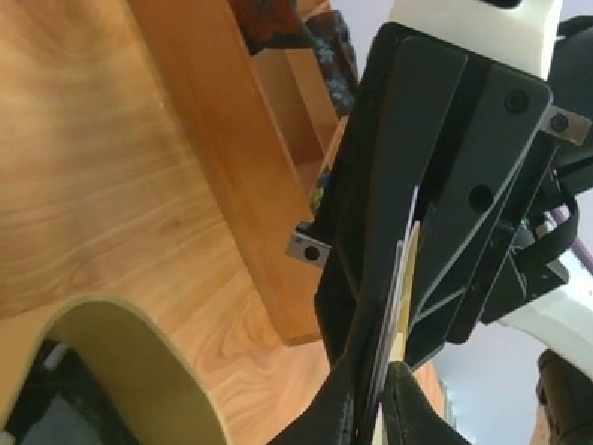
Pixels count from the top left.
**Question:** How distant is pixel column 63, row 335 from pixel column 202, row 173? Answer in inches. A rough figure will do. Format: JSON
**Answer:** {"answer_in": 8}

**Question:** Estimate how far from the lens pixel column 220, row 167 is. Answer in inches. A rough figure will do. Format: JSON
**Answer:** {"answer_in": 15}

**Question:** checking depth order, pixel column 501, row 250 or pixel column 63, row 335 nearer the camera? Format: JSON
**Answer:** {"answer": "pixel column 63, row 335"}

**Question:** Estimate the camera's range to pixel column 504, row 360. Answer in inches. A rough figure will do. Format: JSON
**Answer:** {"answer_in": 40}

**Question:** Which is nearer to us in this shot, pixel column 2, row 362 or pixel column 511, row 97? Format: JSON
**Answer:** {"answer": "pixel column 2, row 362"}

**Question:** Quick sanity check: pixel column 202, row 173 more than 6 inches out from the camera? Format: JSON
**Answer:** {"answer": true}

